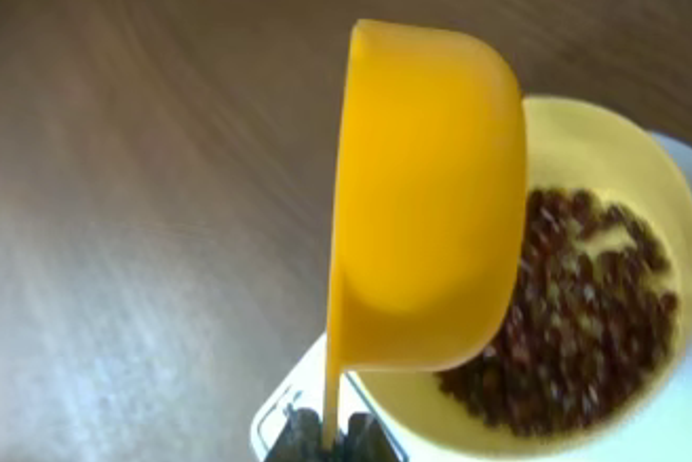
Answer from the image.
Would the pale yellow bowl at column 593, row 152 be right of centre in a horizontally flipped copy of this image?
no
Should the operator aim the camera further left or right to frame the pale yellow bowl at column 593, row 152 in the middle?
right
